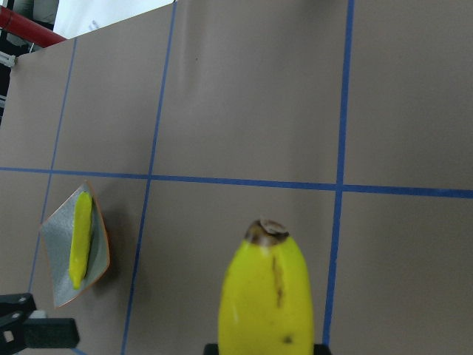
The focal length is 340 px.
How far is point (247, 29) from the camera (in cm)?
63.3
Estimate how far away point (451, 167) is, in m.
0.41
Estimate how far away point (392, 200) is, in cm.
44.6
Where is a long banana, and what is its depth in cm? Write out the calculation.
Location: (264, 313)
Edges: (222, 287), (310, 287)
Size in pixels = 310 - 222 = 88 px
Real size: about 3.7 cm
Distance = focal length * real size / size in pixels = 340 * 3.7 / 88 = 14.3 cm
